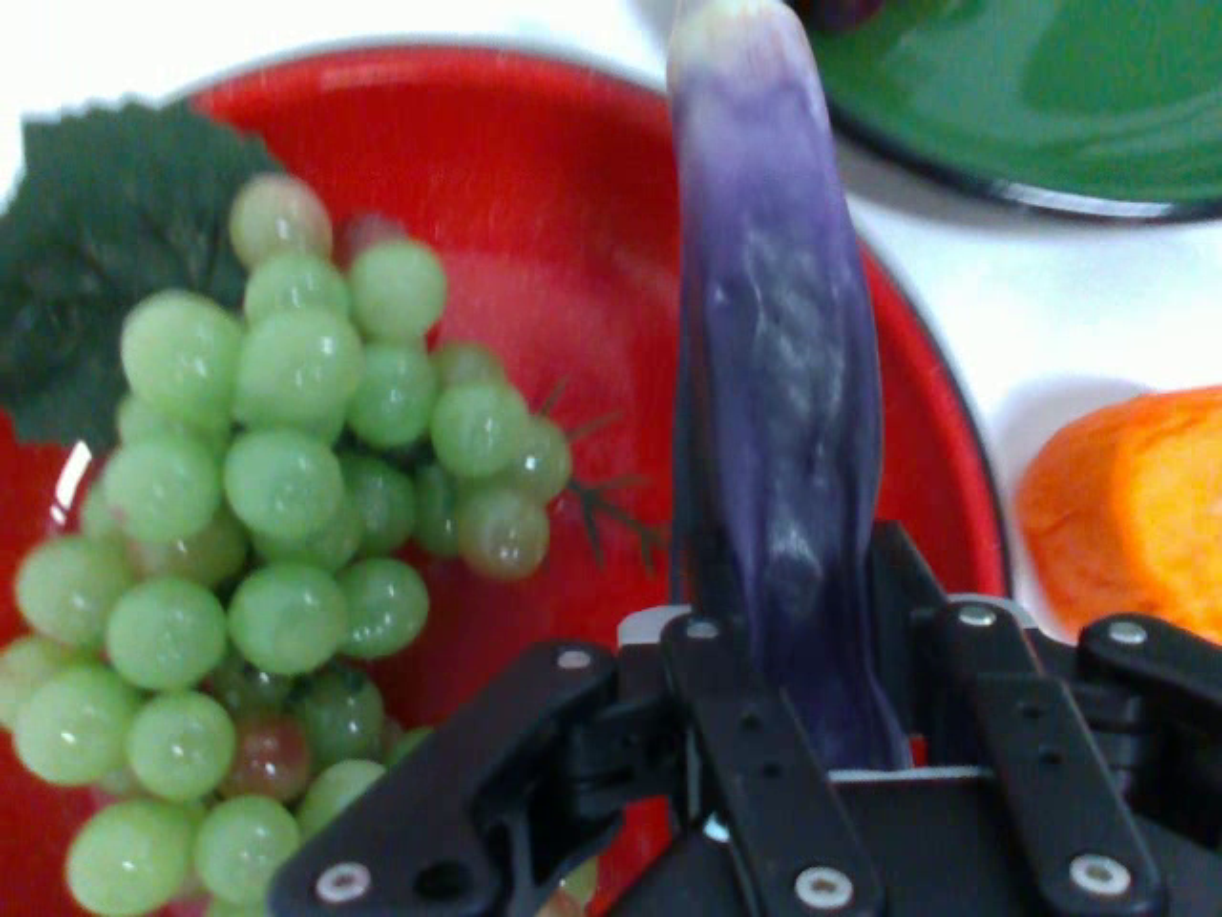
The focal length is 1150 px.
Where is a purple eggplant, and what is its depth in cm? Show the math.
Position in the image: (776, 381)
Endpoints: (677, 393), (879, 377)
Apparent size = √((879 − 677)² + (393 − 377)²) = 203 px
True size ≈ 3.5 cm
Depth = focal length × true size / apparent size = 1150 × 3.5 / 203 = 19.8 cm
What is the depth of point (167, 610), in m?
0.20
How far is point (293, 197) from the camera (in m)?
0.23
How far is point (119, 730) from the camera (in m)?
0.21
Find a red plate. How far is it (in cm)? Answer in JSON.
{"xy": [552, 213], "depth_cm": 26.9}
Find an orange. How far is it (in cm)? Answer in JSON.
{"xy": [1127, 509], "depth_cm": 22.7}
